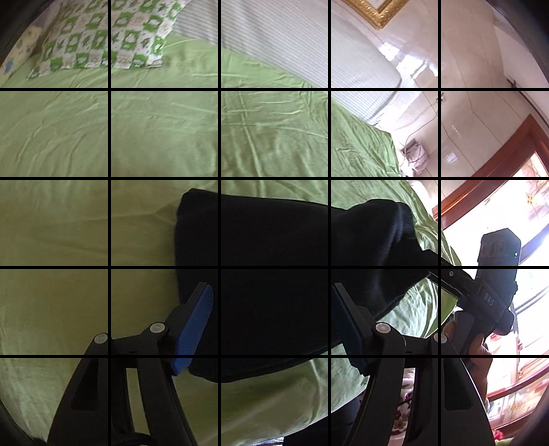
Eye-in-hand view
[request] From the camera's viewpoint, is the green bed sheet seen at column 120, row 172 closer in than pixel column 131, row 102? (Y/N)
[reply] Y.
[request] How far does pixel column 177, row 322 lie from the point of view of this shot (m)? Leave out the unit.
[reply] 0.078
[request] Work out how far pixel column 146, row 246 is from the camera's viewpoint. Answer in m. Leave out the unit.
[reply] 0.171
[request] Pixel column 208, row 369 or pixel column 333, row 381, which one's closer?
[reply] pixel column 208, row 369
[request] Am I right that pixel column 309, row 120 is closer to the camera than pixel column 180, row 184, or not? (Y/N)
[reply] N.
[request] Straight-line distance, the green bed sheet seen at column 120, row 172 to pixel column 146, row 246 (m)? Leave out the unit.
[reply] 0.097
